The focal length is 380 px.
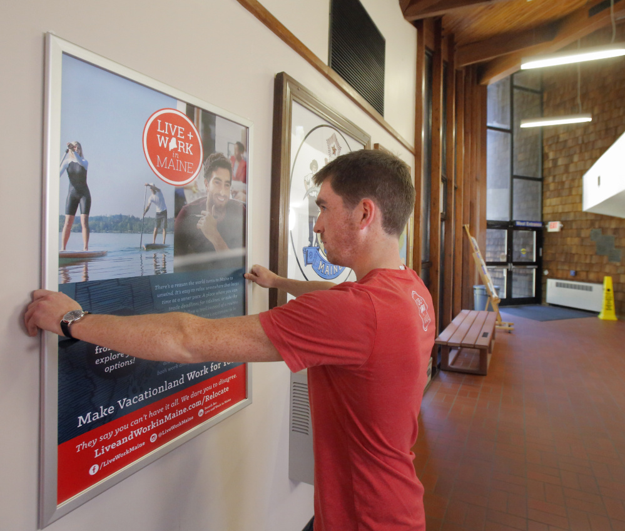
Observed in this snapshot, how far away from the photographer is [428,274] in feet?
17.4

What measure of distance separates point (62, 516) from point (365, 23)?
3.23 meters

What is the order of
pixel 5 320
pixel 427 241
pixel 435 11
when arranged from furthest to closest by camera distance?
pixel 427 241
pixel 435 11
pixel 5 320

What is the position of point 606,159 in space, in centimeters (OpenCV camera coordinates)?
(580, -209, 741)

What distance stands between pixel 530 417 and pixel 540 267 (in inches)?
331

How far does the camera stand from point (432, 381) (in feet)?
15.4

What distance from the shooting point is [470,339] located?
4.55 meters

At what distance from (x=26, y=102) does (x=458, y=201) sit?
7.22m

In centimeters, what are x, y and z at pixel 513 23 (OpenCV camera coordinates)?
(328, -395, 612)

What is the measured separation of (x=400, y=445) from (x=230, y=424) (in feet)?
2.45

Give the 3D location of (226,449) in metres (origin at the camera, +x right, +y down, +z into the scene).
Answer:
(-0.34, 0.73, 1.49)

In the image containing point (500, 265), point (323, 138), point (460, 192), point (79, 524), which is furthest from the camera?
point (500, 265)

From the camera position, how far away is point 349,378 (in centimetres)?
100

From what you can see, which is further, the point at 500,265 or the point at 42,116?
the point at 500,265

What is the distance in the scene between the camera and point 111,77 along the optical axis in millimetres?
971

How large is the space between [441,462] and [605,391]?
2.62m

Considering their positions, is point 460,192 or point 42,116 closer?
point 42,116

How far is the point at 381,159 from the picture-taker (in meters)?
1.18

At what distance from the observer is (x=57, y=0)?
0.88 m

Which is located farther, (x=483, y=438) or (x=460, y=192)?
(x=460, y=192)

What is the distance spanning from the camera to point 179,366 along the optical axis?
1.21 metres

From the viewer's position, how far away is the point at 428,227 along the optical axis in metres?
5.16

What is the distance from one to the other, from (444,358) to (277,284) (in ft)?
13.4
